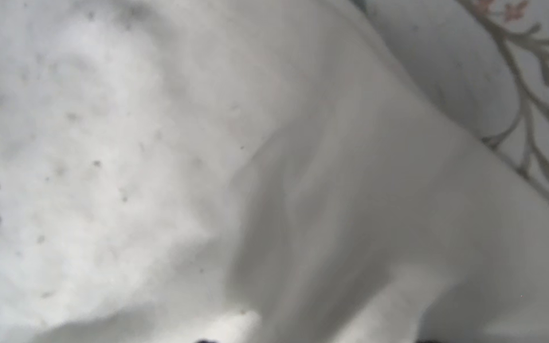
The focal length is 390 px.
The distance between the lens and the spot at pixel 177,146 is 4 in.
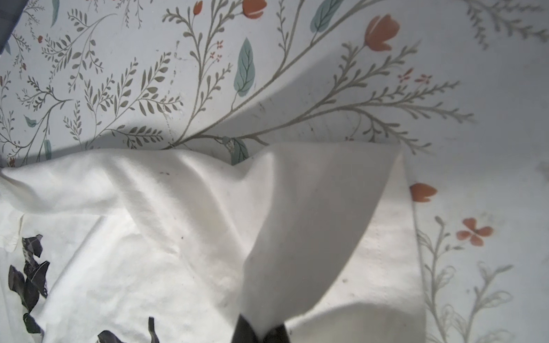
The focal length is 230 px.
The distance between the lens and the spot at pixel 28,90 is 10 in.
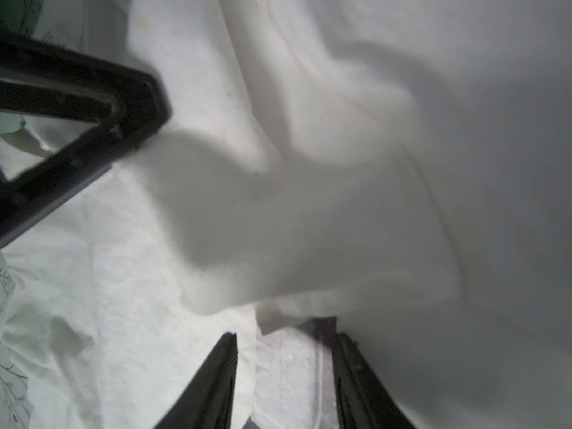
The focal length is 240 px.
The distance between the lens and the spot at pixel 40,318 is 7 in.
